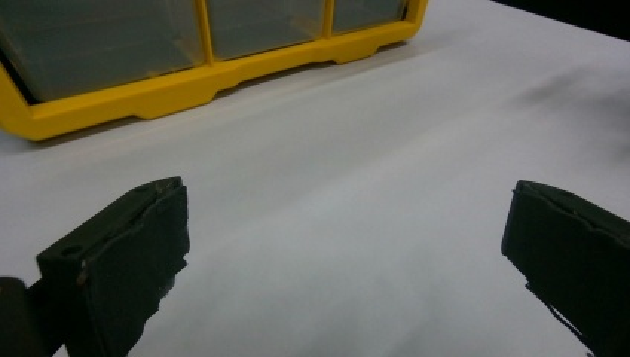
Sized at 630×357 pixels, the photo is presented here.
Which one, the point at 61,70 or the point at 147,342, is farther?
the point at 61,70

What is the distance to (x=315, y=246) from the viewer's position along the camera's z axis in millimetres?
169

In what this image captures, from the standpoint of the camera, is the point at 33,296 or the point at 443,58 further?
the point at 443,58

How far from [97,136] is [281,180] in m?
0.13

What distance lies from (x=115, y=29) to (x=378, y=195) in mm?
197

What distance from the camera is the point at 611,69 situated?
377mm

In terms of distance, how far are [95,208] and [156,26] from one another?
0.13 metres

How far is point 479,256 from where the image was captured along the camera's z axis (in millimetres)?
172

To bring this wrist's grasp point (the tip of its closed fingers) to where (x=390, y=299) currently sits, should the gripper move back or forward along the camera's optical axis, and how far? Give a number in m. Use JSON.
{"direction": "forward", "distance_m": 0.038}

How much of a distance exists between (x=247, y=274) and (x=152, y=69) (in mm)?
170

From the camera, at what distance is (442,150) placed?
0.24 metres

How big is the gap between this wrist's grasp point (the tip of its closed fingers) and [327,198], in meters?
0.08

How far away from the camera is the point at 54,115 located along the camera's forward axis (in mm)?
198

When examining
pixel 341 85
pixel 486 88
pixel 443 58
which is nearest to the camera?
pixel 341 85

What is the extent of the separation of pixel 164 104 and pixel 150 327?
162 mm

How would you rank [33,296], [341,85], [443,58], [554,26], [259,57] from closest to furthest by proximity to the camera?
[33,296], [259,57], [341,85], [443,58], [554,26]

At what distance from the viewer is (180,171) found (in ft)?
0.66

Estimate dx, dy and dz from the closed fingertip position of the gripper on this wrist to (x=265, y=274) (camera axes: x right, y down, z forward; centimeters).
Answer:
(-3.4, 4.0, 4.3)

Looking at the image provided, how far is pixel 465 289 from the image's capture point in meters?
0.16

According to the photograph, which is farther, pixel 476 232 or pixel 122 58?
pixel 122 58

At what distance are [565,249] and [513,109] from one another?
277 mm

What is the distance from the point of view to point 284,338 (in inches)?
5.29

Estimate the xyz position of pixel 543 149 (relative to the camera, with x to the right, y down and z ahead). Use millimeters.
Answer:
(180, -23, 250)

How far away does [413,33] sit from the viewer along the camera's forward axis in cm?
37.3

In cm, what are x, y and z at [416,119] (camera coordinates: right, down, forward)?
(8.6, -4.8, 26.6)

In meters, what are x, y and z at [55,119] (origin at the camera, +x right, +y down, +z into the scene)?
(-0.162, -0.037, 0.201)

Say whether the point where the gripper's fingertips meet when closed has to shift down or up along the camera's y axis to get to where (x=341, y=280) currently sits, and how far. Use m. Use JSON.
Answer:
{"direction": "down", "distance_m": 0.043}
